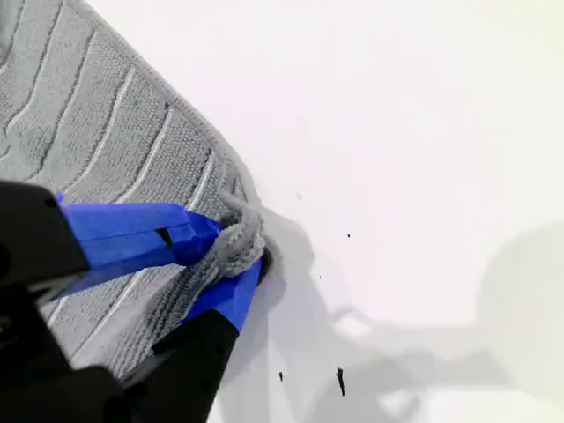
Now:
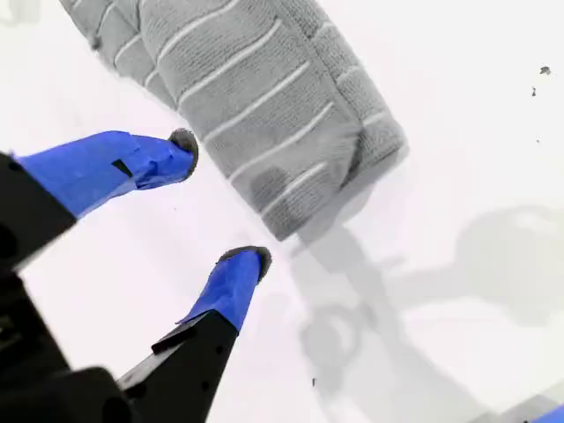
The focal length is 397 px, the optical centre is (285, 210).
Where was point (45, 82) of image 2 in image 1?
out of view
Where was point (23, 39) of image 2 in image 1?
out of view
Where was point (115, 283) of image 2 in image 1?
out of view
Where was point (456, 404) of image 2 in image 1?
out of view
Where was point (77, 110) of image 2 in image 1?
out of view
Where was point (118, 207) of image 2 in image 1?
out of view
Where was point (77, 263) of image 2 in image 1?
out of view
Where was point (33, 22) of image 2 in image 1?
out of view
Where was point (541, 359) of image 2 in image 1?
out of view
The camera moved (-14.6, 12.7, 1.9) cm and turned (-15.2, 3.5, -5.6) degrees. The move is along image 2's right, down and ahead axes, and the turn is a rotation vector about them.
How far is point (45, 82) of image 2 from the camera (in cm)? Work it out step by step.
In image 1: out of view, so can't triangulate
Depth by eye ≈ 28.2 cm
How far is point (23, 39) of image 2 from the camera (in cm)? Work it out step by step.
In image 1: out of view, so can't triangulate
Depth by eye ≈ 28.1 cm
